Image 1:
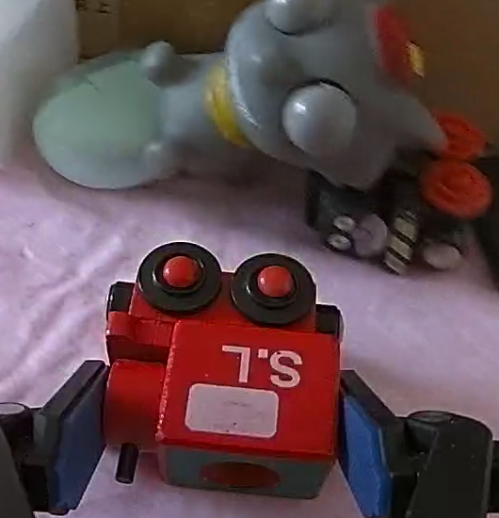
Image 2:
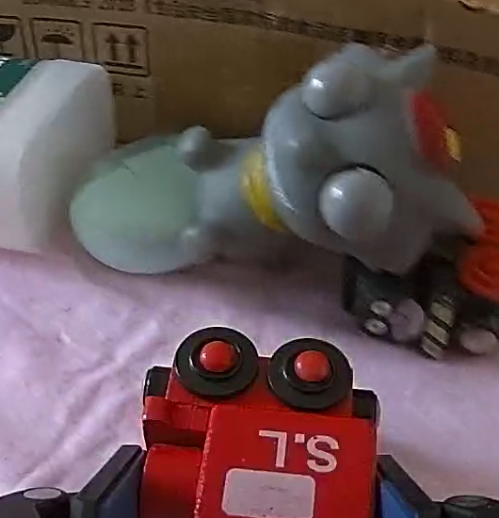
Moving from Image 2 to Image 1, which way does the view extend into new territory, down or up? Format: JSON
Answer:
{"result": "down"}
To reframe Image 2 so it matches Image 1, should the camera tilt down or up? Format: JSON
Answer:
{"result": "down"}
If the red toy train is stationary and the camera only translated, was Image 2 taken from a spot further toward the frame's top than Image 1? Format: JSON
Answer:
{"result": "yes"}
